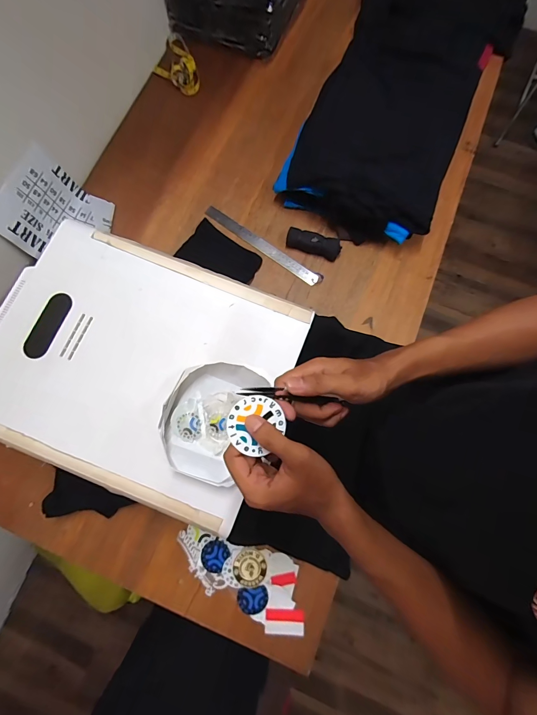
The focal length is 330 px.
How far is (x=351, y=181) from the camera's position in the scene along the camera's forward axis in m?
0.713

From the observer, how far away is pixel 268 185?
83.3 cm

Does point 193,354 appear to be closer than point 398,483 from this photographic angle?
No

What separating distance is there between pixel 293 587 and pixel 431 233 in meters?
0.838

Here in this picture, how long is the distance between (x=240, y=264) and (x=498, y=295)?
1439 millimetres

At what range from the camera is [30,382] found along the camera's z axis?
551 mm

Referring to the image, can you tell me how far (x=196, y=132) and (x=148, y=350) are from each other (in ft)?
2.202

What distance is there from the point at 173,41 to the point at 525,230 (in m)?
1.827

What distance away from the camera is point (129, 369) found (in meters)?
0.565

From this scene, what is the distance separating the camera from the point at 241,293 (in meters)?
0.587

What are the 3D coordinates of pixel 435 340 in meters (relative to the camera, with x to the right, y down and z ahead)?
(0.189, -0.020, 0.371)

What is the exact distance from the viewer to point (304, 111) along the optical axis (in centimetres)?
90.4

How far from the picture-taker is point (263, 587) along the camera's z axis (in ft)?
2.075

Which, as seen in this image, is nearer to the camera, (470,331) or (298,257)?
(470,331)

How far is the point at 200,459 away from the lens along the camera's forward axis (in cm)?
51.1

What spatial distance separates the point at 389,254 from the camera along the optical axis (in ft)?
2.575

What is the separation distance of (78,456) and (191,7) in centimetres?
112.9

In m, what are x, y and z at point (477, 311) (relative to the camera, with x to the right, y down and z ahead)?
(0.990, -0.219, 1.557)

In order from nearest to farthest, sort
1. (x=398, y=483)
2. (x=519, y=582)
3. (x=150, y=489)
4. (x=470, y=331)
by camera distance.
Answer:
1. (x=519, y=582)
2. (x=470, y=331)
3. (x=398, y=483)
4. (x=150, y=489)

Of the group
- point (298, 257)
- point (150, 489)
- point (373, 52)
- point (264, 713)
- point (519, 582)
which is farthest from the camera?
point (264, 713)

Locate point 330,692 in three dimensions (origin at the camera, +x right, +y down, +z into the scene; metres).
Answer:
(0.237, 1.270, 1.246)

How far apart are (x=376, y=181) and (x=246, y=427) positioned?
67.8cm

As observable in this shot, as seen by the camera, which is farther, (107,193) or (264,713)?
(264,713)
